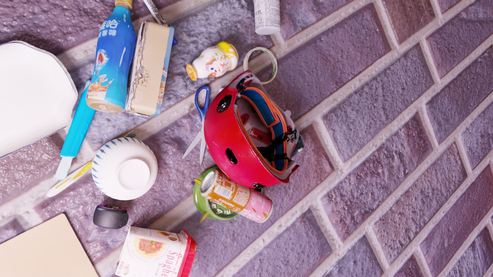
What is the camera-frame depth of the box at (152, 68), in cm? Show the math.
Edges: (157, 23), (141, 115)
Physical size across the line of sight ~ 17.5 cm
Size in the image = sqrt((157 - 141)**2 + (115 - 23)**2) = 93 px
Focal length ~ 350 px
Distance = focal length * physical size / size in the image = 350 * 17.5 / 93 = 65.9 cm
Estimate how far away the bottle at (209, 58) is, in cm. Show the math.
Edges: (187, 74), (236, 50)
Physical size across the line of sight ~ 11.3 cm
Size in the image = sqrt((236 - 187)**2 + (74 - 50)**2) = 55 px
Distance = focal length * physical size / size in the image = 350 * 11.3 / 55 = 71.9 cm
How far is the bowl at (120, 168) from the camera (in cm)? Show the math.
Edges: (91, 168), (157, 168)
Physical size across the line of sight ~ 12.1 cm
Size in the image = 157 - 91 = 66 px
Distance = focal length * physical size / size in the image = 350 * 12.1 / 66 = 64.2 cm
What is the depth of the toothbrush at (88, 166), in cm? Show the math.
Edges: (46, 196), (136, 131)
Physical size across the line of sight ~ 20.3 cm
Size in the image = sqrt((136 - 46)**2 + (196 - 131)**2) = 111 px
Distance = focal length * physical size / size in the image = 350 * 20.3 / 111 = 64.0 cm
